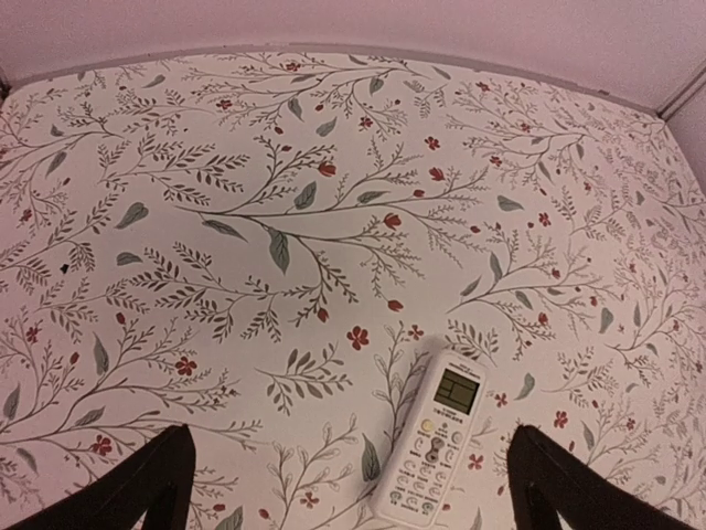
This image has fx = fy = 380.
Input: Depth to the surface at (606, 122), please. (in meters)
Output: About 0.472m
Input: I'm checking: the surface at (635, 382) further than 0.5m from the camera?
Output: No
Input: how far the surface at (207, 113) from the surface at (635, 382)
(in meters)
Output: About 0.519m
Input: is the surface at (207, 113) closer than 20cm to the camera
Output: No
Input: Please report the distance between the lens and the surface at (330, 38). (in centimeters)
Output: About 40.9cm
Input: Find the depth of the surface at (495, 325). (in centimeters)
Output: About 30.0cm
